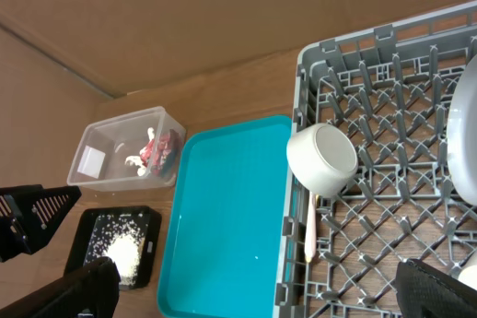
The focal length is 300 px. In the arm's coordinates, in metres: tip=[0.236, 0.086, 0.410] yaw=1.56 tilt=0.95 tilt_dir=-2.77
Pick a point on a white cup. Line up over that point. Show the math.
White cup: at (321, 156)
Spot straight below the gripper: (388, 294)
Offset right in the image ≈ -0.050 m
Offset up in the image ≈ 0.181 m
Image right, in the arm's axes = (cos(yaw), sin(yaw)) = (cos(1.56), sin(1.56)) = (0.011, 1.000)
Image up, in the arm's axes = (-sin(yaw), cos(yaw)) = (-1.000, 0.011)
Move = offset right * image right + offset up * image up = -0.050 * (0.011, 1.000) + 0.181 * (-1.000, 0.011) = (-0.182, -0.048) m
New position = tip + move = (0.236, 0.086) + (-0.182, -0.048) = (0.054, 0.038) m
Distance to move = sqrt((-0.182)^2 + (-0.048)^2) = 0.188 m
Lined up before the move (within 0.02 m)? 0.188 >= 0.02, so no
